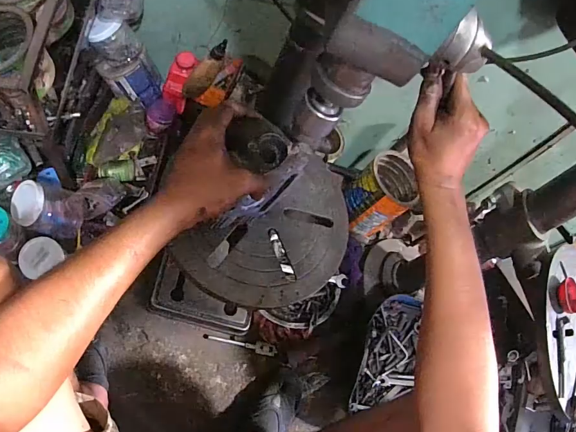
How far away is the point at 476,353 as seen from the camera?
0.347 metres

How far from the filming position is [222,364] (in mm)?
832

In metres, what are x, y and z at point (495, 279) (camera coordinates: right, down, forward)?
(0.636, 0.169, 1.062)

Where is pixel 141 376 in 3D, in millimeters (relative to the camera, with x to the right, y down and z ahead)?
(-304, 347, 755)

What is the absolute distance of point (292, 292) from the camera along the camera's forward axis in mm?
521

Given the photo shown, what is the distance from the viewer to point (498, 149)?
0.921 meters

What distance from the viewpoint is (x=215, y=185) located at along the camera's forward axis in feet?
1.241

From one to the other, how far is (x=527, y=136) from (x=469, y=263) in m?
0.703

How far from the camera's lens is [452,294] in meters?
0.374

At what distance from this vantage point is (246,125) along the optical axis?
447 mm

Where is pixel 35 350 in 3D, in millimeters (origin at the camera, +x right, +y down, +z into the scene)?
(-179, 98, 231)

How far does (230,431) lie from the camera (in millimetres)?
755

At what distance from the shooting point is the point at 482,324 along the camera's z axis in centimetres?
36.4
